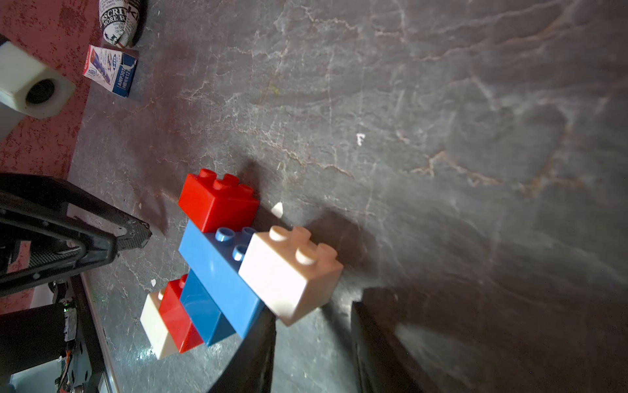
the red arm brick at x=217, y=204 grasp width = 43 millimetres
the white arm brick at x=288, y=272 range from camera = 81 millimetres
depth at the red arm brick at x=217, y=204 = 113 millimetres
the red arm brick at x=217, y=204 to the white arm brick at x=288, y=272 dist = 55 millimetres
